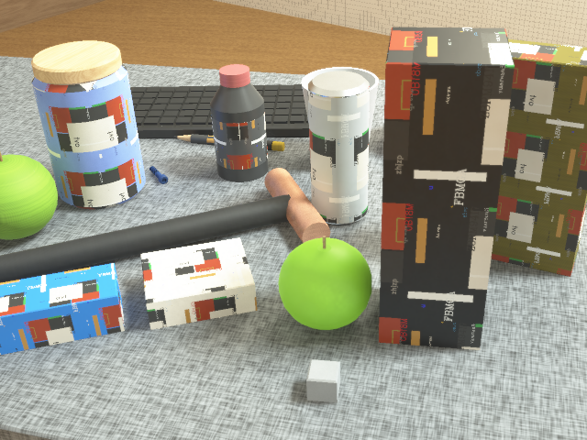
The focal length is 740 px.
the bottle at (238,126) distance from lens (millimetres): 734
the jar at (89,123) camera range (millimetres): 680
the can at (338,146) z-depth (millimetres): 641
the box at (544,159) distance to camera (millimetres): 568
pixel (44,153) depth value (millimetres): 844
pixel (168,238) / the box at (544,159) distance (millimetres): 321
